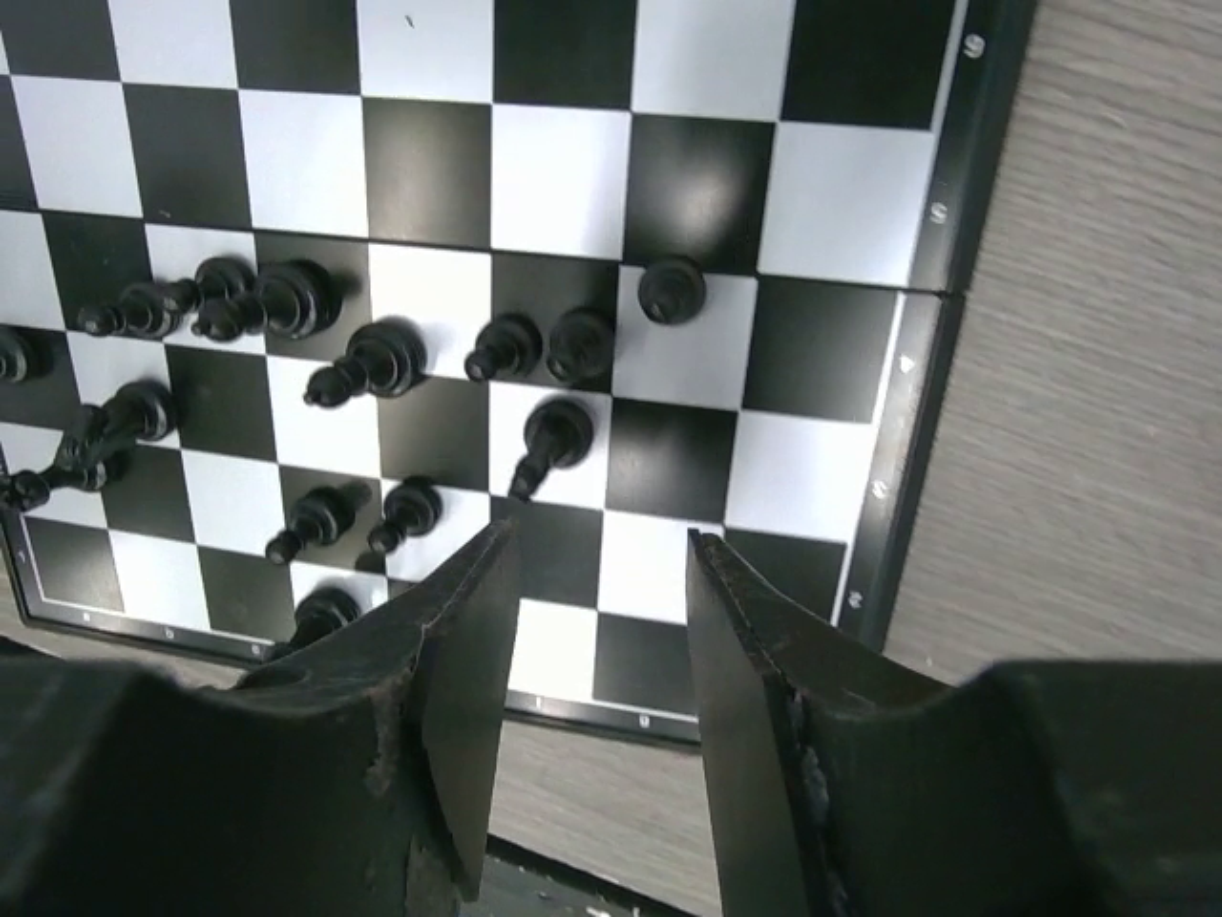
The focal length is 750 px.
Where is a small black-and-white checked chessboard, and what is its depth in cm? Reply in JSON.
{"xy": [478, 157], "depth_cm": 17.1}
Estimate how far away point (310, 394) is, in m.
0.159
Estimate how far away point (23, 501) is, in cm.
19.8
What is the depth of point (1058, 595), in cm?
20.1
